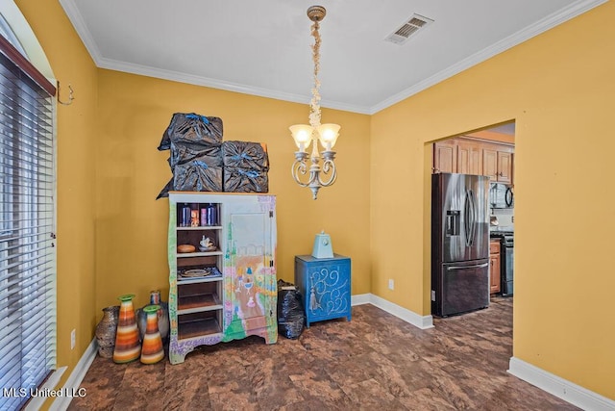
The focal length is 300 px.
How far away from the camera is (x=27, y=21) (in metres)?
1.61

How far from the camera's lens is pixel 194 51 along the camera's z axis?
280 cm

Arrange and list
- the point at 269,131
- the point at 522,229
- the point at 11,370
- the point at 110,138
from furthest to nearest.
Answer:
the point at 269,131 > the point at 110,138 > the point at 522,229 > the point at 11,370

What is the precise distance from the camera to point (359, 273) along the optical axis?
433cm

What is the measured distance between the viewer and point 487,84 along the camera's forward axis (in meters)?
2.76

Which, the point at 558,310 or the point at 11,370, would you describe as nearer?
the point at 11,370

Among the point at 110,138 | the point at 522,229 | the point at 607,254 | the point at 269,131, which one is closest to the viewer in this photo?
the point at 607,254

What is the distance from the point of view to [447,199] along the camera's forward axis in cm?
381

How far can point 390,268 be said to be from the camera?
158 inches

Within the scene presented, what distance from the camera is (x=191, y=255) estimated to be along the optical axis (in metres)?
2.74

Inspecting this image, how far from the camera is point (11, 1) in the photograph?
1.44m

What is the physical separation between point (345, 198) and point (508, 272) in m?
2.88

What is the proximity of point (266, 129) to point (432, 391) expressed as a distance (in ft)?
10.2

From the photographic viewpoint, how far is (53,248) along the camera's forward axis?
1928 mm

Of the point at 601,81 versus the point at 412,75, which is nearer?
the point at 601,81

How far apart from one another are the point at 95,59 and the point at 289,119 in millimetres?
2064

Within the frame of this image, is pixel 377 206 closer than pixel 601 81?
No

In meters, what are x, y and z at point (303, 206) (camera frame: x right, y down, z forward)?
(-0.06, 0.01, 3.96)

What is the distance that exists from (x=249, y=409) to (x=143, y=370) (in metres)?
1.08

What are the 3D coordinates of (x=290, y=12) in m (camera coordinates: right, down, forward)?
(-0.12, -1.41, 2.23)

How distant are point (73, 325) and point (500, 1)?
12.6 feet

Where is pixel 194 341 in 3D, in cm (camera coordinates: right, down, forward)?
(-102, 122, 274)

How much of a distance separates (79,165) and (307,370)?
2.52 metres
